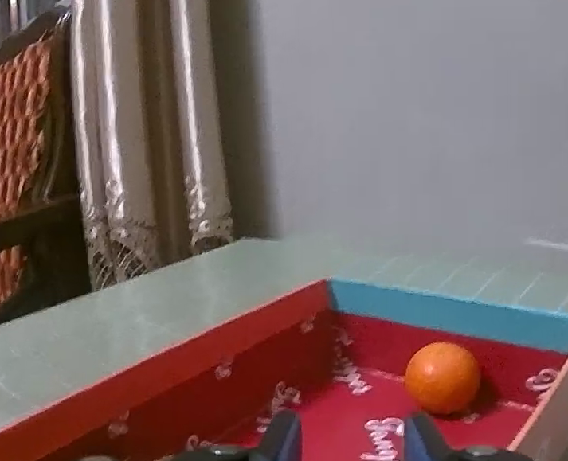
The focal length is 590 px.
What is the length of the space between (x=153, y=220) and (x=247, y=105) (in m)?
0.199

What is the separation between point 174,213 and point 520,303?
49.5cm

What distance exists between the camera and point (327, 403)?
322mm

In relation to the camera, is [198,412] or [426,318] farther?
[426,318]

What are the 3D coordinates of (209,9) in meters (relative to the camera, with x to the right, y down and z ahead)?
(-0.111, -0.318, 0.812)

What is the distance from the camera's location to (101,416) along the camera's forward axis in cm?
24.4

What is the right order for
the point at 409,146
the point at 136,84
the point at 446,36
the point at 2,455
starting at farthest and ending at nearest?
the point at 136,84 > the point at 409,146 > the point at 446,36 > the point at 2,455

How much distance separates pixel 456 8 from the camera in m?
0.566

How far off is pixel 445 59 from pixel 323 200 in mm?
239

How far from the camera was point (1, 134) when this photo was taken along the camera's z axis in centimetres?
100.9

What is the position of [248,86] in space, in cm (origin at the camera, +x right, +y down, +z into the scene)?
(-5.1, -19.5, 79.1)

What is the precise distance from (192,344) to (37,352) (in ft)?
0.712

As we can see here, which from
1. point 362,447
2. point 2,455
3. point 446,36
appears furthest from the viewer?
point 446,36

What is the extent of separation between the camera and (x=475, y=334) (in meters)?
0.302

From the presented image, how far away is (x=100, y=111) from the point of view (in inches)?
29.95

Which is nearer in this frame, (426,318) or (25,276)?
(426,318)

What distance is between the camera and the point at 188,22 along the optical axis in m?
0.732

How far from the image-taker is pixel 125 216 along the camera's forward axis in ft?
2.487

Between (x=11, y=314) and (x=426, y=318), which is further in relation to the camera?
(x=11, y=314)

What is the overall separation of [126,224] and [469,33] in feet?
1.569

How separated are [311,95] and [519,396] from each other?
0.509 m

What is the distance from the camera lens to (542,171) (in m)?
0.535

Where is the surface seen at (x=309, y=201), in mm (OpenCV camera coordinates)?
(32, -37, 753)
